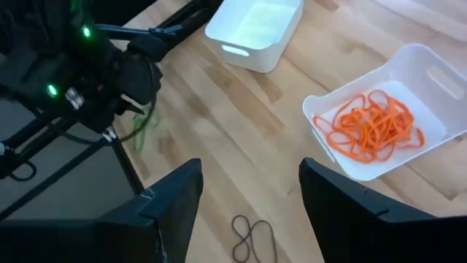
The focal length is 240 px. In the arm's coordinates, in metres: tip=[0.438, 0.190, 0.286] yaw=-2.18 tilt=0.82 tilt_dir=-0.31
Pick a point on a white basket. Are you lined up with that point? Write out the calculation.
White basket: pixel (417, 77)
Going straight down, the gripper lands at: (295, 215)
Error right in the picture ≈ 0.204 m
Error up in the picture ≈ 0.195 m
Picture right, in the arm's axes = (cos(yaw), sin(yaw)) = (cos(-2.18), sin(-2.18)) = (-0.572, -0.820)
Picture up, in the arm's axes = (-sin(yaw), cos(yaw)) = (0.820, -0.572)
Move = error right * picture right + error up * picture up = 0.204 * (-0.572, -0.820) + 0.195 * (0.820, -0.572) = (0.043, -0.279) m
New position = tip + move = (0.438, 0.190) + (0.043, -0.279) = (0.481, -0.089) m
Length of the move = sqrt(0.043^2 + (-0.279)^2) = 0.282 m
Lined up (within 0.02 m)? 0.282 >= 0.02, so no
